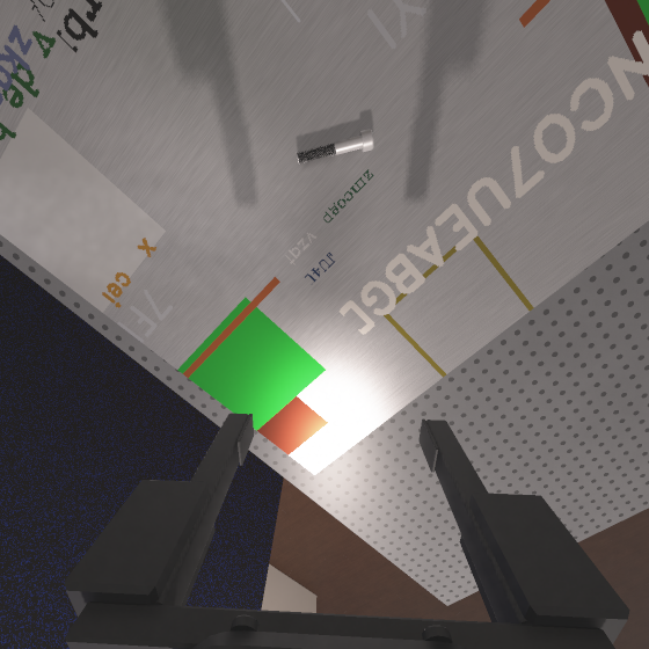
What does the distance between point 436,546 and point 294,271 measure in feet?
0.908

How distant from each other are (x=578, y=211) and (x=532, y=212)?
0.085 ft

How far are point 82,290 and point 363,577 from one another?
159.2 cm

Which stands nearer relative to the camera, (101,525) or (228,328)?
(228,328)

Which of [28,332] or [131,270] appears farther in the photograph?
[28,332]

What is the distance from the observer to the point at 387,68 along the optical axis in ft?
0.450

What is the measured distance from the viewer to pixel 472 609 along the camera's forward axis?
1.306 meters

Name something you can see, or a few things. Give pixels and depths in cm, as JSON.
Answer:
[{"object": "bolt", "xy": [340, 147], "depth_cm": 14.2}]

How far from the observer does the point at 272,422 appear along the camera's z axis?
208mm

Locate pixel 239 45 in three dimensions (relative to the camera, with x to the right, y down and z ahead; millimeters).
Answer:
(-41, -134, 135)

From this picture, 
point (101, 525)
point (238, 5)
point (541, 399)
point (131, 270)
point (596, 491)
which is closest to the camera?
point (238, 5)

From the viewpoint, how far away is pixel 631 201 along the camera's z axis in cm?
15.6

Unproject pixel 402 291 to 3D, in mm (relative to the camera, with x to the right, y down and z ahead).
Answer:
(49, -21, 174)

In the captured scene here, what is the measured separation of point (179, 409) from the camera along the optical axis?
596mm

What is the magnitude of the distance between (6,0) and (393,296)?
0.777 ft

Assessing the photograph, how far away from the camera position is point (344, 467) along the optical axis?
225 millimetres

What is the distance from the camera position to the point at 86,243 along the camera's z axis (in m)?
0.166

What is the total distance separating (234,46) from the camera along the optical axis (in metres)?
0.135
